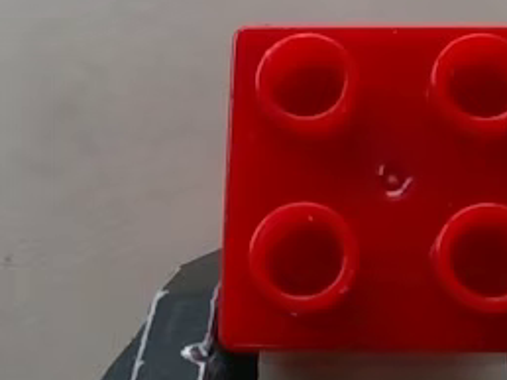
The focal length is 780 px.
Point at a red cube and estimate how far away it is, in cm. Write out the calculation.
Pixel: (395, 199)
Opposite edges: (394, 28), (394, 351)
Apparent size = 351 - 28 = 323 px
Actual size ≈ 3.2 cm
Depth = focal length · actual size / apparent size = 780 · 3.2 / 323 = 7.7 cm
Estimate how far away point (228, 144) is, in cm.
7.7
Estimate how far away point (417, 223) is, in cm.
7.4
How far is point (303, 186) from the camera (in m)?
0.07
